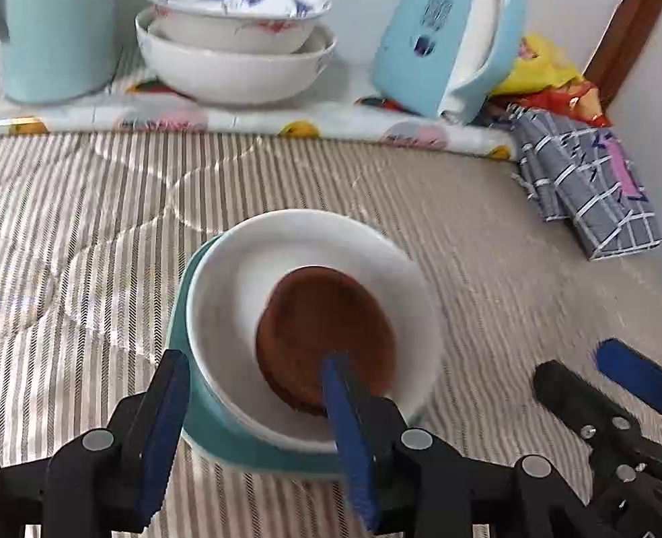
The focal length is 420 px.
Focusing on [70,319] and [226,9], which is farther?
[226,9]

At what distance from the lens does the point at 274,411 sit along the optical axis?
16.5 cm

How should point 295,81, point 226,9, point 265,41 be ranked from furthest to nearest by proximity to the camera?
point 226,9 > point 295,81 > point 265,41

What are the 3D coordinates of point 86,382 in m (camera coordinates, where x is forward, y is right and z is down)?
(0.199, -0.136, 0.066)

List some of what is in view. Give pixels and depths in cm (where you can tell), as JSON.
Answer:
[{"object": "striped quilt", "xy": [7, 260], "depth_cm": 21.9}, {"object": "teal plate", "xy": [195, 407]}, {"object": "brown dish", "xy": [317, 327], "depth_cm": 19.2}, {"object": "fruit-print cloth", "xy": [195, 119], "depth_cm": 32.2}, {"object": "blue tissue pack", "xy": [445, 37], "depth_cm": 37.6}, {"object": "white bowl", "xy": [235, 307], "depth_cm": 18.1}]

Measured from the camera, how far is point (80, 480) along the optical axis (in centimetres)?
5.8

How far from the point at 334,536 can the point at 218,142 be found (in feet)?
1.02

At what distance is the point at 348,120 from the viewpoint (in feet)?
1.22

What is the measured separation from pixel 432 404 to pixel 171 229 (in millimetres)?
216

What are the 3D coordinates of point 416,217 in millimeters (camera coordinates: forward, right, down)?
(357, 76, -44)

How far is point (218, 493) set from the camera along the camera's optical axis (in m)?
0.19

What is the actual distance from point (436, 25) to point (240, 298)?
0.36 meters

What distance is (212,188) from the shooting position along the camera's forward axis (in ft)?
1.00

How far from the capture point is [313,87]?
0.43 meters

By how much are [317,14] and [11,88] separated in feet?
0.98

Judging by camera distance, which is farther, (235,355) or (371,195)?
(371,195)

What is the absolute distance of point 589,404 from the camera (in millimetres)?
126

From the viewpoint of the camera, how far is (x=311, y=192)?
333 mm
